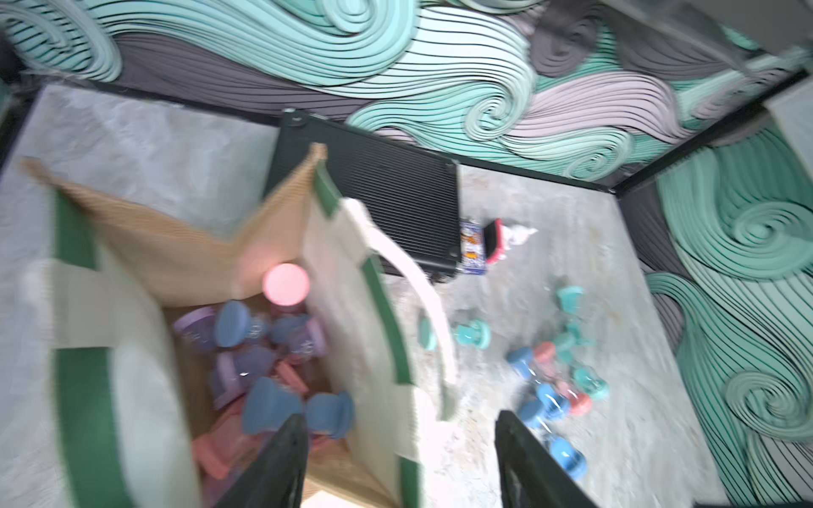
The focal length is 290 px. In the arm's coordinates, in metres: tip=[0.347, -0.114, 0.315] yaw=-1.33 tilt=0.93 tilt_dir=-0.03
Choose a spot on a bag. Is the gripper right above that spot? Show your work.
Bag: at (136, 263)
Going straight down, the gripper lands at: (325, 402)
Error right in the picture ≈ -0.157 m
Error up in the picture ≈ 0.092 m
Picture right, in the arm's axes = (cos(yaw), sin(yaw)) = (cos(-1.33), sin(-1.33)) = (0.238, -0.971)
Picture up, in the arm's axes = (-sin(yaw), cos(yaw)) = (0.971, 0.238)
Move = error right * picture right + error up * picture up = -0.157 * (0.238, -0.971) + 0.092 * (0.971, 0.238) = (0.052, 0.174) m
Goal = tip + move = (0.347, -0.114) + (0.052, 0.174) = (0.399, 0.060) m
Length of the move = sqrt(0.052^2 + 0.174^2) = 0.182 m
Lined up (within 0.02 m)? 0.182 >= 0.02, so no
